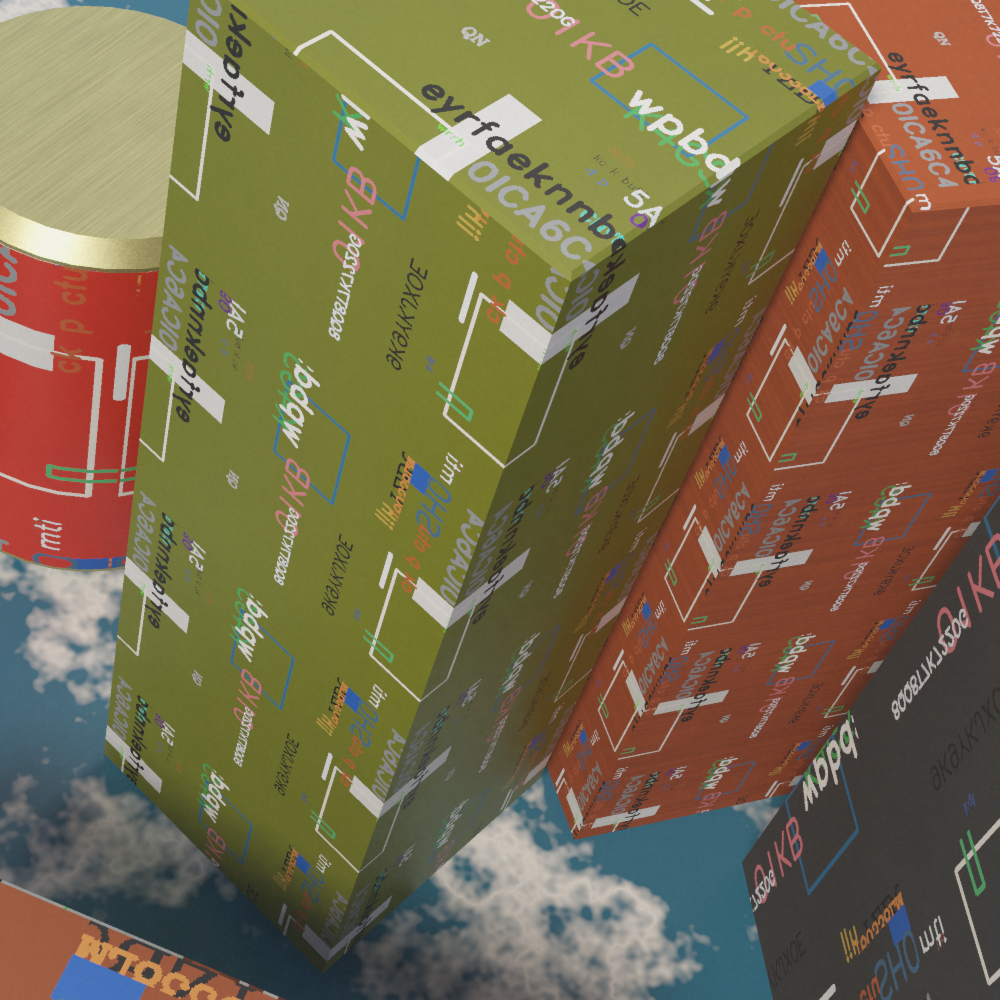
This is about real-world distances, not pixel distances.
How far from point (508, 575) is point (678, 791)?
141 mm

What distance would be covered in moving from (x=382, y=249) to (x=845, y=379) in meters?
0.089

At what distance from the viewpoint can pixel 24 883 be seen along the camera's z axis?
0.404 m

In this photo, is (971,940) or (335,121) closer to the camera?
(335,121)

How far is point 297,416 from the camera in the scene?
298 mm

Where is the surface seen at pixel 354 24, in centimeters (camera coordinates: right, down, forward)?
(-1.9, -6.3, 25.8)

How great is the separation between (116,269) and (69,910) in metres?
0.126

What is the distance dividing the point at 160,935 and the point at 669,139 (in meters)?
0.221

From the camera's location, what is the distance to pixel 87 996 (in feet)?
0.962

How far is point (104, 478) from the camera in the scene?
1.377 feet

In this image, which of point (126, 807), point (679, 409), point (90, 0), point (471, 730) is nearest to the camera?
point (679, 409)

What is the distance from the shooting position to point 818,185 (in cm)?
29.4

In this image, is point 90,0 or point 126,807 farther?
point 90,0

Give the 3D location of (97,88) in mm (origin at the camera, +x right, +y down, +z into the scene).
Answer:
(-81, -82, 390)

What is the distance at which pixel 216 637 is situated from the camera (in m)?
0.357

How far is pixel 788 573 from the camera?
36.3 cm

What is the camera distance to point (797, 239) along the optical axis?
0.305 metres

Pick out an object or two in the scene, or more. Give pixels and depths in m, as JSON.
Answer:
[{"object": "box", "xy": [433, 399], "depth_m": 0.272}]
